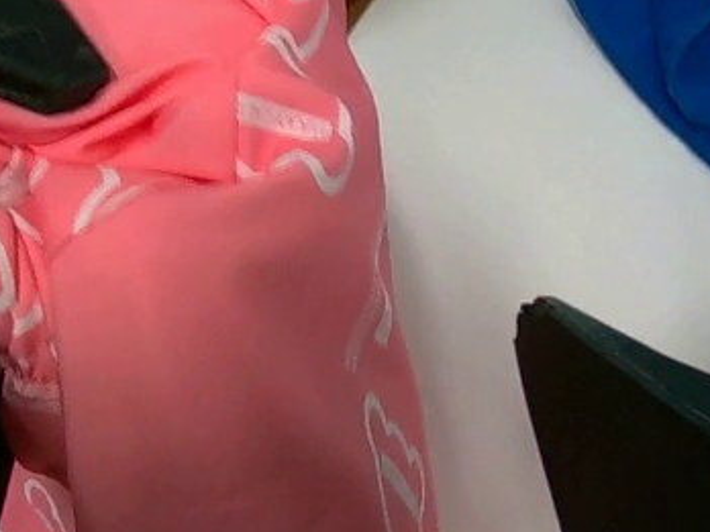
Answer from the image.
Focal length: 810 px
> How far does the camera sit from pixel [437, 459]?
around 34 cm
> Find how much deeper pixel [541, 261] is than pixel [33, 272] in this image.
around 25 cm
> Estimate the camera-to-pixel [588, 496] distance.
around 12 cm
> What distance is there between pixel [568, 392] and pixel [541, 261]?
around 24 cm
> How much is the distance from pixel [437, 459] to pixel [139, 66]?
around 26 cm
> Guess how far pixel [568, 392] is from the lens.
around 13 cm
